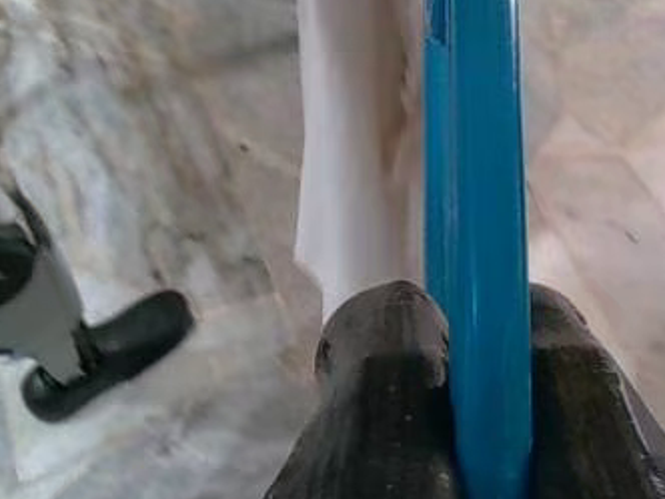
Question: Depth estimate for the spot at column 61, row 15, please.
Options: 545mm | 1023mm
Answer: 1023mm

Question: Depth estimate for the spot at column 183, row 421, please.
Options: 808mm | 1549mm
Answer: 808mm

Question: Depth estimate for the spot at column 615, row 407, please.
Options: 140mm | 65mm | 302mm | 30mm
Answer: 65mm

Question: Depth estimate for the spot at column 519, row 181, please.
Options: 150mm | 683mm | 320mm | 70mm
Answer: 70mm

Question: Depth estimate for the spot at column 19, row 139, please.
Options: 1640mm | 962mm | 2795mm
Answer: 962mm

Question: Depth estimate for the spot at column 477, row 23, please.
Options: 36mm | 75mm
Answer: 75mm

